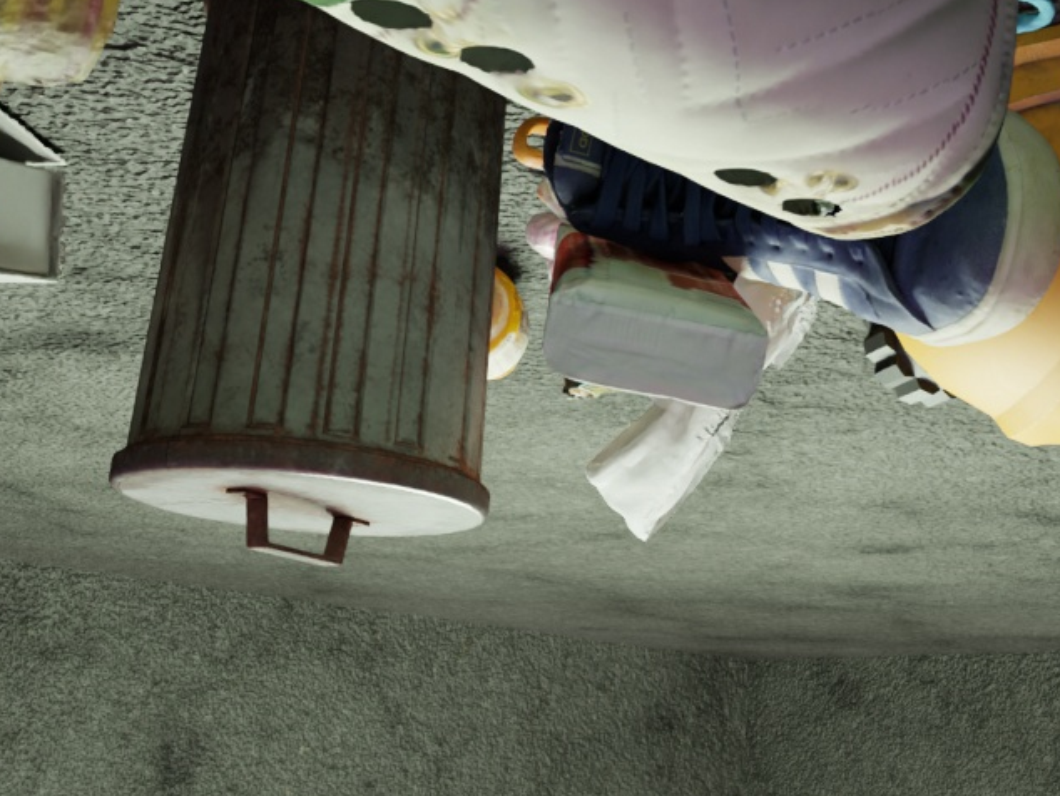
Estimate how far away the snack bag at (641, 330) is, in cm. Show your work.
Edges: (548, 302), (768, 343)
Physical size across the view ≈ 9.1 cm
Size in pixels = sqrt((768 - 548)^2 + (343 - 302)^2) = 224 px
Focal length ≈ 1530 px
Distance = focal length * physical size / size in pixels = 1530 * 9.1 / 224 = 62.2 cm
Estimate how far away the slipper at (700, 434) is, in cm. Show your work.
Edges: (798, 292), (616, 514)
Physical size across the view ≈ 16.4 cm
Size in pixels = sqrt((798 - 616)^2 + (514 - 292)^2) = 287 px
Distance = focal length * physical size / size in pixels = 1530 * 16.4 / 287 = 87.4 cm
